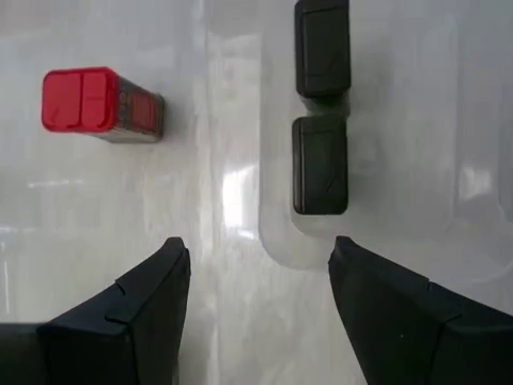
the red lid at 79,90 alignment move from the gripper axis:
Left: 4.2 inches; up: 1.7 inches
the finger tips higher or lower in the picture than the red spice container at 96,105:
Lower
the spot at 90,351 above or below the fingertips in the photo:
Below
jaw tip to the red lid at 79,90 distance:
7.2 inches
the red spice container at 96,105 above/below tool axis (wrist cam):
Up: 1.4 inches
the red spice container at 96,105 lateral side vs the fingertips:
Left
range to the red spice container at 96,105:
8.9 inches
